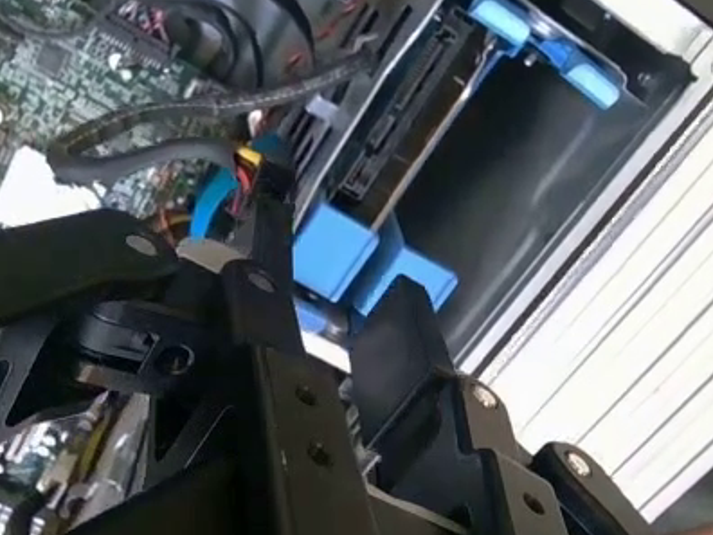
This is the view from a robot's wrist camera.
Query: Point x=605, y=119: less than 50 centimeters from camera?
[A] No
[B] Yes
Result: B
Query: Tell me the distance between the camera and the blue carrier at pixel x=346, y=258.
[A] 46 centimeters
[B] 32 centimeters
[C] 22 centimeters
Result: C
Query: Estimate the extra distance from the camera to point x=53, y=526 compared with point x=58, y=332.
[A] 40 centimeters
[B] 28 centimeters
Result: B
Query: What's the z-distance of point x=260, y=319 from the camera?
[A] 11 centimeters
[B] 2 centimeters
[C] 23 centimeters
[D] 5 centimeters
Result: A
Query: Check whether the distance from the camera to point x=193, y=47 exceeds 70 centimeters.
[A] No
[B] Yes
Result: A
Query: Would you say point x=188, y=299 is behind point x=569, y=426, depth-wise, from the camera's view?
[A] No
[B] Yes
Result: A
